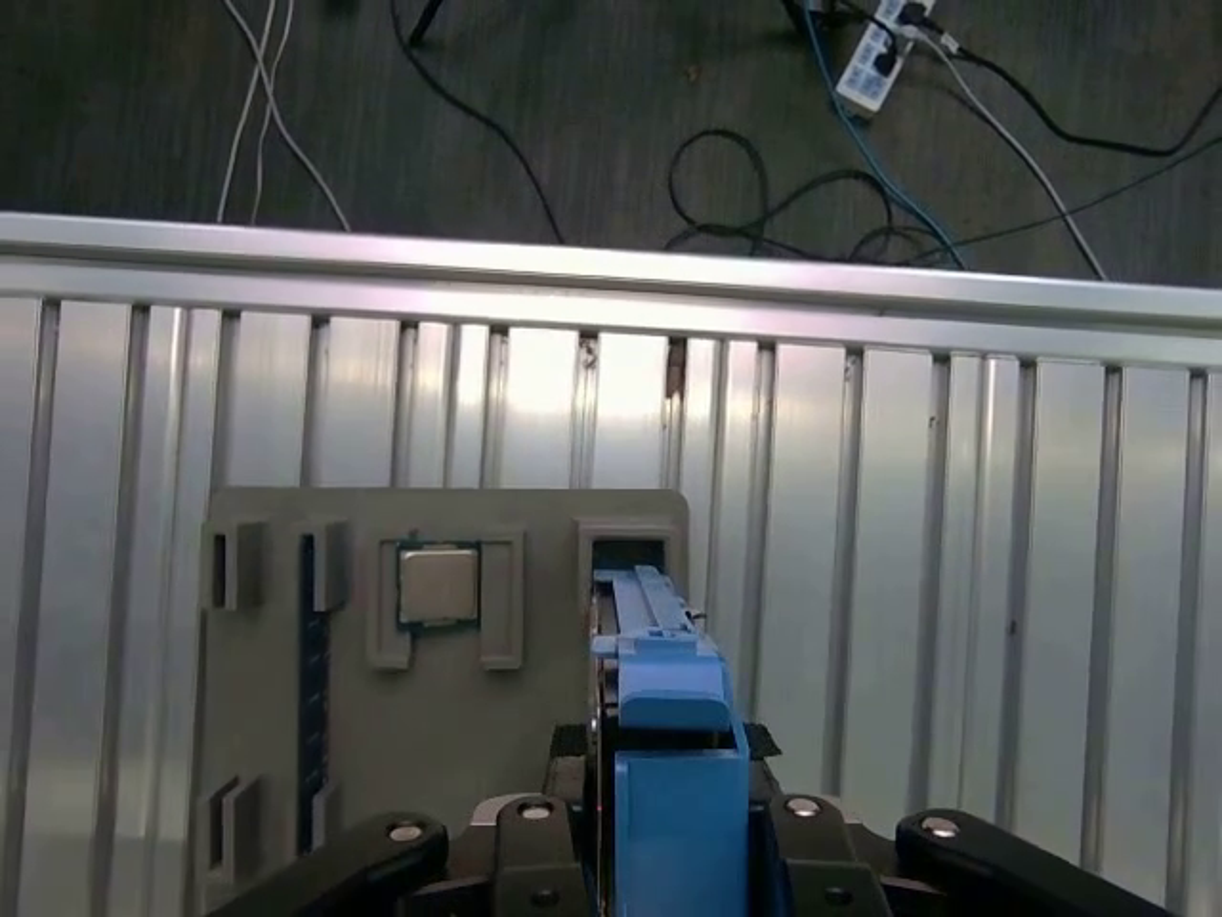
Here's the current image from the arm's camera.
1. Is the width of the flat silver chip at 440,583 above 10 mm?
Yes.
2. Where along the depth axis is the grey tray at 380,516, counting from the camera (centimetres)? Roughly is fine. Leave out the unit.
33
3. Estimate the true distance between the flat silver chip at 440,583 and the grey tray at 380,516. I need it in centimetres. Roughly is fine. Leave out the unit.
4
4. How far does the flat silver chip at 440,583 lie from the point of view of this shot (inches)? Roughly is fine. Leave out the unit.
12
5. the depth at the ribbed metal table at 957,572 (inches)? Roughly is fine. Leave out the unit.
13
